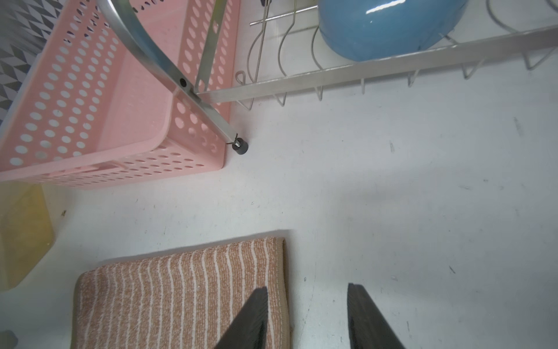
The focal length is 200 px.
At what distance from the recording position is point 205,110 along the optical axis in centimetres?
17.2

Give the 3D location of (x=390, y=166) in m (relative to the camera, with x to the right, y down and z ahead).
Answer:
(0.094, -0.010, 0.175)

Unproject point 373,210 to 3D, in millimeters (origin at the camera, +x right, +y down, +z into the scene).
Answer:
(76, 26, 170)

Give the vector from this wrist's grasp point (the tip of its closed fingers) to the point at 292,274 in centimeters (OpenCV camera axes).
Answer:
(0.6, 2.8, 7.8)

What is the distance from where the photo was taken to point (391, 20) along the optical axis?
12.4 centimetres

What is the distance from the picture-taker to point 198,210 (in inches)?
8.57

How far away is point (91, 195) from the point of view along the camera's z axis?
0.889 ft

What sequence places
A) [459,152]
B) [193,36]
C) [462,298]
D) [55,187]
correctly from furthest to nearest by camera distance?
[55,187], [193,36], [459,152], [462,298]

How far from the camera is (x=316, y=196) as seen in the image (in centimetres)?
18.6

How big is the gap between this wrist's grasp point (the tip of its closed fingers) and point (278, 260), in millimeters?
77

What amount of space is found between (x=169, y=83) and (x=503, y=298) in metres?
0.272

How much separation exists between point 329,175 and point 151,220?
212mm

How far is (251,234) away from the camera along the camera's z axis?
0.635 feet

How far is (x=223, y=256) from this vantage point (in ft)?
0.613

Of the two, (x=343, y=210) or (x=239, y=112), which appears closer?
(x=343, y=210)

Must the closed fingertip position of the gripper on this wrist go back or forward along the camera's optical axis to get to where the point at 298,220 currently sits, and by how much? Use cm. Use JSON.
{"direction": "forward", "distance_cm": 9.0}

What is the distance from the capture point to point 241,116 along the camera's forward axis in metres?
0.237

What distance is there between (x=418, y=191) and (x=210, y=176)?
207 millimetres

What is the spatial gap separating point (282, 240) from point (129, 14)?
0.178 metres

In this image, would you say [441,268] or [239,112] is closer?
[441,268]

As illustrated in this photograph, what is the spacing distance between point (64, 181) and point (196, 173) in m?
0.169

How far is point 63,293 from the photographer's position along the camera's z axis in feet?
0.772

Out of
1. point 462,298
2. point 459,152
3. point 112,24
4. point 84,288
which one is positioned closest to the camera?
point 112,24

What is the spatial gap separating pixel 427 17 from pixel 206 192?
9.04 inches

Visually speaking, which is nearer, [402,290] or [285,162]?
[402,290]

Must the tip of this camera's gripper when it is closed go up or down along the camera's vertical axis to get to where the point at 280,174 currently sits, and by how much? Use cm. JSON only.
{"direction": "up", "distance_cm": 5.4}

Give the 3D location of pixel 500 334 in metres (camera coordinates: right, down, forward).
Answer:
(0.141, 0.095, 0.127)
